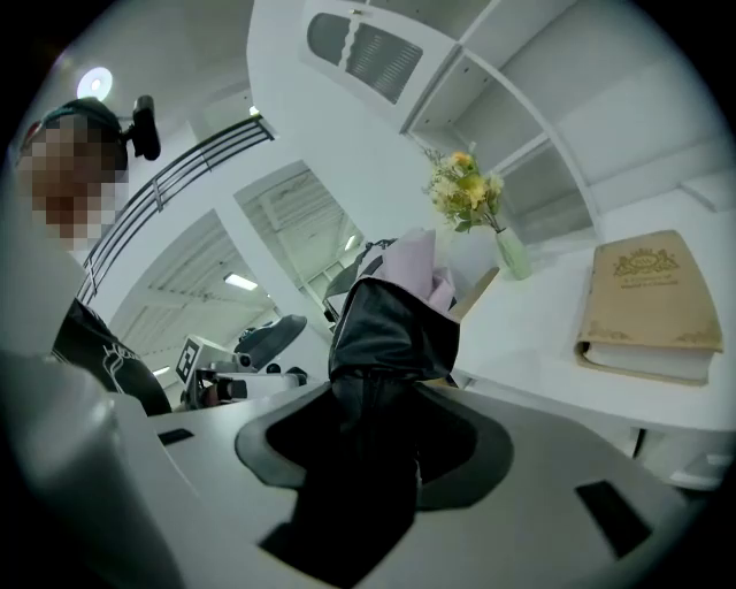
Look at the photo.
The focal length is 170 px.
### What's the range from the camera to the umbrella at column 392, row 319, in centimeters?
Approximately 10.4 cm.

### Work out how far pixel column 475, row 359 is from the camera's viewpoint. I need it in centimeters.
Approximately 27.3 cm.

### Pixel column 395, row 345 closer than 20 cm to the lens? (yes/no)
Yes.

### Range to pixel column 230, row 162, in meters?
Approximately 1.236 m.

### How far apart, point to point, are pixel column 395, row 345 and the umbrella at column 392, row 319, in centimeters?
Approximately 1.6 cm.

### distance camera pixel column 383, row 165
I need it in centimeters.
Approximately 89.1 cm.

